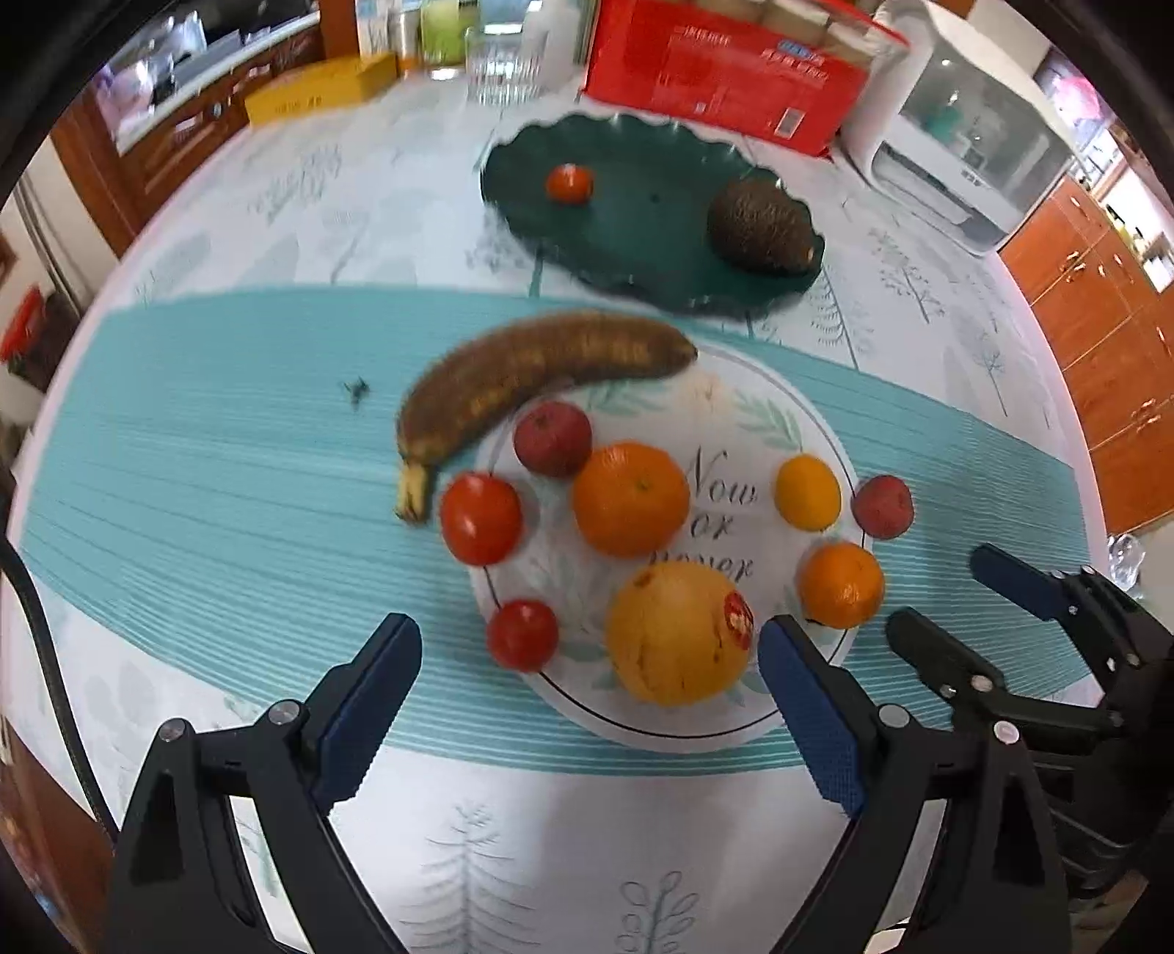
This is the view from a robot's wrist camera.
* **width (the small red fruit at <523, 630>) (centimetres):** 2.5
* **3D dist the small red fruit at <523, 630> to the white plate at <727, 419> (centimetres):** 14.4
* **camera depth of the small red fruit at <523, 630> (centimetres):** 15.4
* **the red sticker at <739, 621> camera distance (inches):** 5.4
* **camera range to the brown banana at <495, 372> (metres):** 0.177
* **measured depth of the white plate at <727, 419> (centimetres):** 21.9
